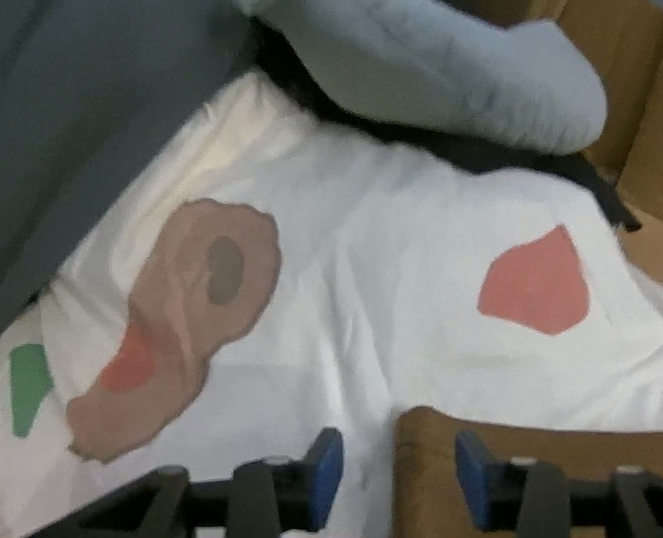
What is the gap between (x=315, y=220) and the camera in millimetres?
243

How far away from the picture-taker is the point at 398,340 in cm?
21.0

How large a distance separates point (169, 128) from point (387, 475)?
21.7cm

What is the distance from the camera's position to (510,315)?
217 millimetres

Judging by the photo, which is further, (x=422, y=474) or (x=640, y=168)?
(x=640, y=168)

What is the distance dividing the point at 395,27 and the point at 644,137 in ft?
0.980

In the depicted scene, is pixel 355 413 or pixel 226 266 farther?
pixel 226 266

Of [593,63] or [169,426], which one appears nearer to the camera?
[169,426]

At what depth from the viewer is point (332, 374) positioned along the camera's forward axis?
20.8 cm

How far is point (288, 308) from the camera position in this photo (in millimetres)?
223

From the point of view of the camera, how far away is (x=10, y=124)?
0.642ft

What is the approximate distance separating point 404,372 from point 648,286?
0.633 ft

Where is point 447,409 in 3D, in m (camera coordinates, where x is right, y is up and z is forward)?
(0.049, -0.060, 0.197)

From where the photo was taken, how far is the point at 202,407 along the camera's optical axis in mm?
209

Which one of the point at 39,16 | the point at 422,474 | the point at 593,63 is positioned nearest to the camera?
the point at 422,474

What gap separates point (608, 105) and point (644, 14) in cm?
10.3

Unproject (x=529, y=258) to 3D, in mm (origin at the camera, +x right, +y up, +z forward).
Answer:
(100, 7, 232)

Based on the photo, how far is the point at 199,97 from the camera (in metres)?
0.272

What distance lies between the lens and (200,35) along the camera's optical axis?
25.8cm

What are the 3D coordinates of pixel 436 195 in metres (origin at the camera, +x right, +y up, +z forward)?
(0.054, 0.039, 0.249)

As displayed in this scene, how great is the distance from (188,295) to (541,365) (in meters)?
0.174

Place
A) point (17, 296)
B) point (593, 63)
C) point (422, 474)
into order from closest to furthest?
point (422, 474) → point (17, 296) → point (593, 63)

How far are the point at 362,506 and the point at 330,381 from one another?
5.6cm
